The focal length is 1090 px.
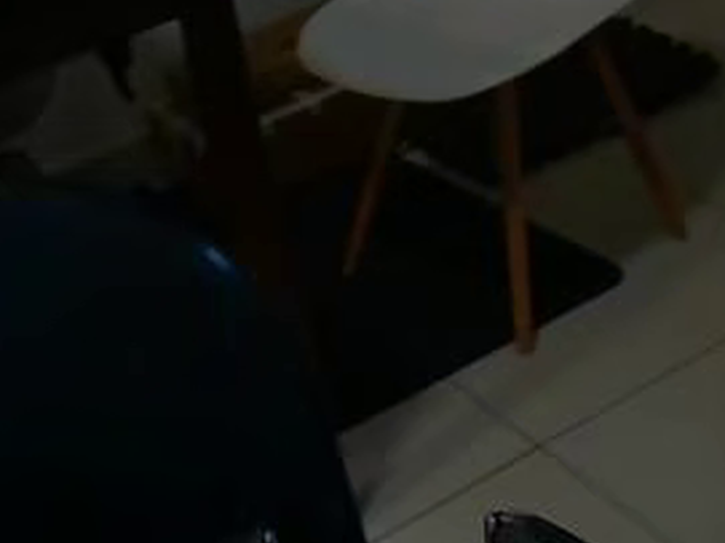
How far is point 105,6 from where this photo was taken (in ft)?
2.81

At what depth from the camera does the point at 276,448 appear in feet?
1.40

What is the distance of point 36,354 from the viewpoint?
41.9 cm

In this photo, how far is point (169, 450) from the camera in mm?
424

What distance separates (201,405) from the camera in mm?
423

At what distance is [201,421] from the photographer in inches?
16.68

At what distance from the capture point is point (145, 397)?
0.42 m

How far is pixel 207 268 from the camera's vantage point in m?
0.42

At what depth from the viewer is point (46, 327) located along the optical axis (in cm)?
41.9
